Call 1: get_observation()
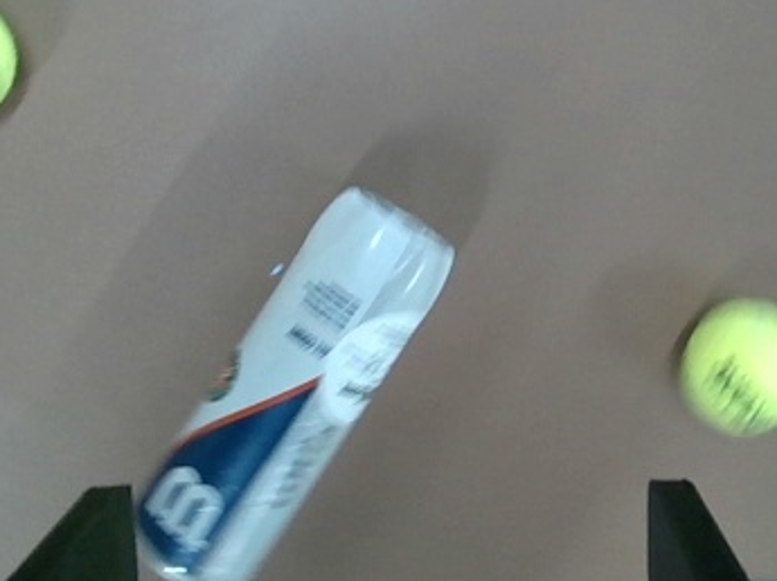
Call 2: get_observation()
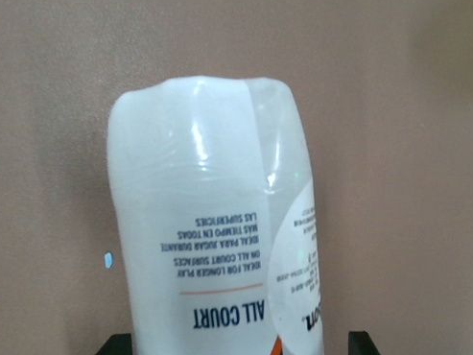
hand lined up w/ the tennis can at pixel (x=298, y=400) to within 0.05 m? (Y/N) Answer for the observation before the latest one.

N

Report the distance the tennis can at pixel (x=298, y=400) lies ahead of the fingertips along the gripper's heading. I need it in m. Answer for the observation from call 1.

0.263

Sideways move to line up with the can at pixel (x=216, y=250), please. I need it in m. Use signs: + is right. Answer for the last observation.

-0.004

